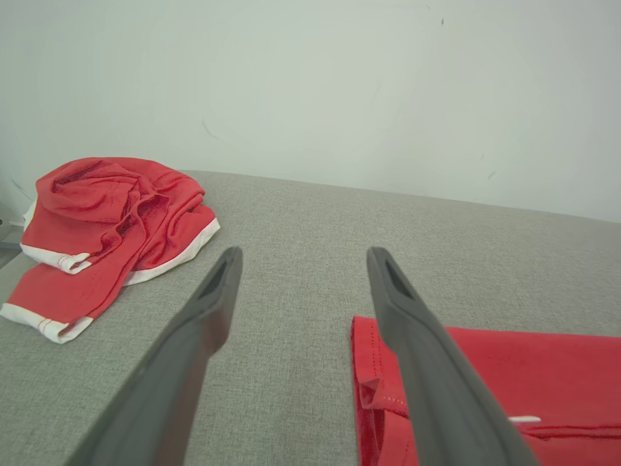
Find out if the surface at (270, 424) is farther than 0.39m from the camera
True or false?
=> false
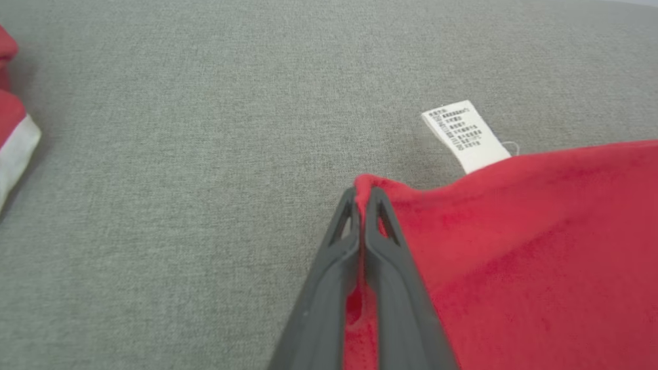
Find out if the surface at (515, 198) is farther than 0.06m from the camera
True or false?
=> true
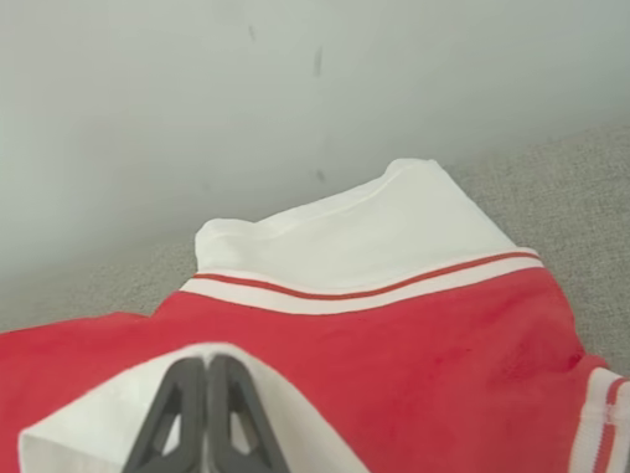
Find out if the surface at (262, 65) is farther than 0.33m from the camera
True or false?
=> true
